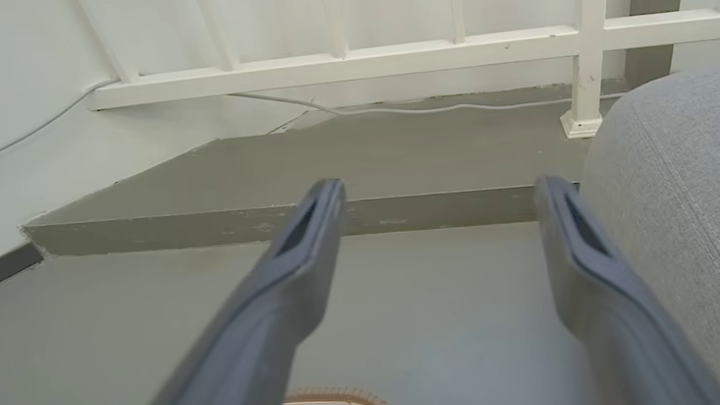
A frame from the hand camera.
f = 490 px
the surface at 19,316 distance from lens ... 34.2 in
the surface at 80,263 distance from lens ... 37.1 in
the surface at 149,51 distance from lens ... 36.0 in
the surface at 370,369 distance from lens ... 24.7 in
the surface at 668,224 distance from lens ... 11.9 in
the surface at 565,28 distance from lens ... 27.3 in
